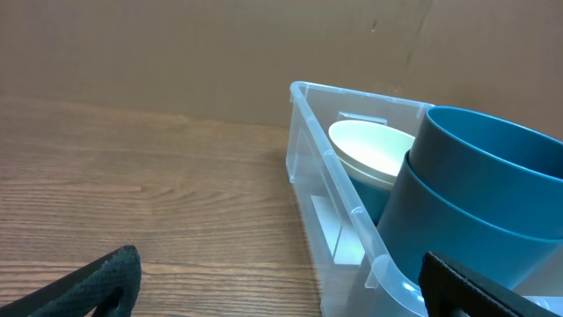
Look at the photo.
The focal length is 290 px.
Prompt: am I lined up on the light blue cup seen at (425, 224) to within 49 millimetres
Yes or no?
Response: no

Prompt: What is the remaining forward travel for the fingers to reach the blue bowl seen at (487, 162)?
Response: 48 millimetres

Prompt: Forward distance along the gripper's pointing direction, fingertips to the light blue cup seen at (425, 224)?
Response: 60 millimetres

Prompt: To aim at the blue bowl seen at (487, 162), where should the TCP go, across and up or down?
Response: 97 millimetres right, 13 millimetres up

